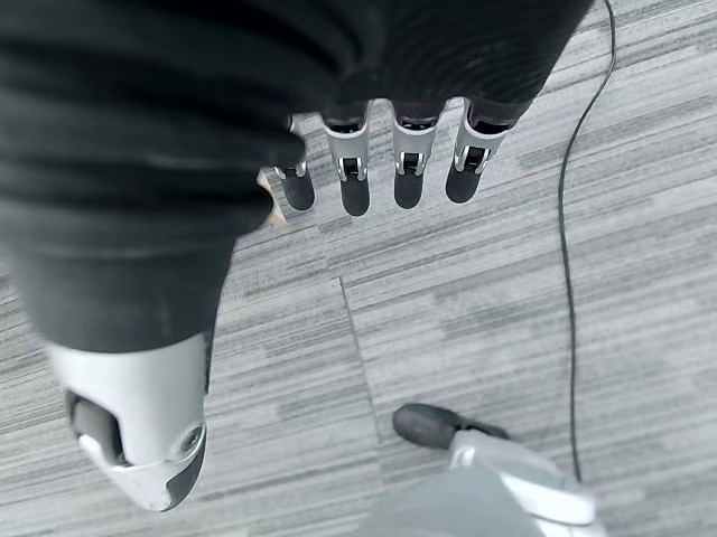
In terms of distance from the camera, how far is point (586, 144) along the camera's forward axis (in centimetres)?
56.6

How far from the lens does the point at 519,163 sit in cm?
59.1

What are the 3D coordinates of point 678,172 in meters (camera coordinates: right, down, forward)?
(0.504, -0.168, 0.523)

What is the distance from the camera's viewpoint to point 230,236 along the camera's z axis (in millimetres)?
63

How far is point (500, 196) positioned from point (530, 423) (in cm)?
35.7

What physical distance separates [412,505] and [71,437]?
2.505 ft

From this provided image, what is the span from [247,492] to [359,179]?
0.629 metres

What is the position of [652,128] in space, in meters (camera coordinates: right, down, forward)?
(0.483, -0.243, 0.543)

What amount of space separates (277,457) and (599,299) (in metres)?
0.573

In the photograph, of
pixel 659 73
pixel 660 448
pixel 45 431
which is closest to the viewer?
pixel 660 448

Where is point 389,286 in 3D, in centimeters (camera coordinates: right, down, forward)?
(8.6, 0.3, 61.6)

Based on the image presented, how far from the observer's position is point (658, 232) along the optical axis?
0.516 m

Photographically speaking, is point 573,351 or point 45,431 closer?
point 573,351

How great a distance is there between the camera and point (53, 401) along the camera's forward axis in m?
0.742

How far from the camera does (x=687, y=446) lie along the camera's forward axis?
0.463 metres

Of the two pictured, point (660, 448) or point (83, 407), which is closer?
point (83, 407)

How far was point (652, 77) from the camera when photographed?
555 mm

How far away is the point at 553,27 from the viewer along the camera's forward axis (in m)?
0.068

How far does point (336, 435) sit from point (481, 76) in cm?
60.2

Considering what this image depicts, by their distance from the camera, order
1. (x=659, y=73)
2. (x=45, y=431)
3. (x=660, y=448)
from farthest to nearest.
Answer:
1. (x=45, y=431)
2. (x=659, y=73)
3. (x=660, y=448)

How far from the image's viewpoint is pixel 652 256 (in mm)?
512

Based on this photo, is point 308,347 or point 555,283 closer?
point 555,283

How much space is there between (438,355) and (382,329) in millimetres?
100
